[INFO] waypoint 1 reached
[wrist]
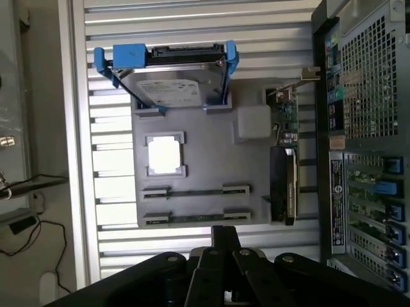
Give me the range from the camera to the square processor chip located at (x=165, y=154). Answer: 34.5 cm
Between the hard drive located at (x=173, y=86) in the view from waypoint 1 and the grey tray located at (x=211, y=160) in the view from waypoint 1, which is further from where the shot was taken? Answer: the grey tray
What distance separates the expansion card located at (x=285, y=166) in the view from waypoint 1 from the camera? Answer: 28.5 cm
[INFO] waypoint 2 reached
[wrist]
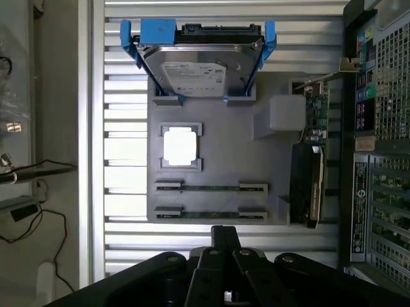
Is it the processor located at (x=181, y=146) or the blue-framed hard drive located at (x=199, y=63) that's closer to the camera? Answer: the blue-framed hard drive
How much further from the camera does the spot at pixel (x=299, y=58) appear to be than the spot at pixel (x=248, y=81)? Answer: 7.2 cm
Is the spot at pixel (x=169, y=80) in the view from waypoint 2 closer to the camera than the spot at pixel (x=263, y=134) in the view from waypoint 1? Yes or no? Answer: no
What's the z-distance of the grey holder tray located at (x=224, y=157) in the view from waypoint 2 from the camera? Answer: 33.9 cm
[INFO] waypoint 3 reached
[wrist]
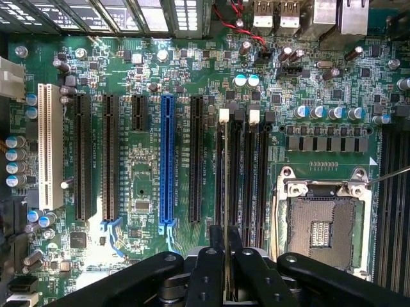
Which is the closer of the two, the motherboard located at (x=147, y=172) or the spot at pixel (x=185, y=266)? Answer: the spot at pixel (x=185, y=266)
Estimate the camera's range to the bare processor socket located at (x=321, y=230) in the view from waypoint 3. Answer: 18.9 cm
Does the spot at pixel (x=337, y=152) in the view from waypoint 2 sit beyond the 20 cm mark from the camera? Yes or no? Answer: yes
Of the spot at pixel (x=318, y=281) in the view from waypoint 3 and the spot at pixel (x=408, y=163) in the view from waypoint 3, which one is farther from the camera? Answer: the spot at pixel (x=408, y=163) in the view from waypoint 3
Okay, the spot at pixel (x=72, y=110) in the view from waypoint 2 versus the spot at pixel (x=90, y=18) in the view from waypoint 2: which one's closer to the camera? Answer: the spot at pixel (x=90, y=18) in the view from waypoint 2
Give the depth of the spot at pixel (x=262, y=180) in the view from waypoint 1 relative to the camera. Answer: 35.5 cm
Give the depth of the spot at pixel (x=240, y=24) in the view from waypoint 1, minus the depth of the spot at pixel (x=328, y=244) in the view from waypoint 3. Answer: 17.1 cm
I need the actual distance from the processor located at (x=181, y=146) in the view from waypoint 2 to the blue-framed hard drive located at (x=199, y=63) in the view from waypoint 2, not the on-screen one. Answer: 12.9 cm
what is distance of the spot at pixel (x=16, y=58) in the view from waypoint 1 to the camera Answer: 109.3 cm
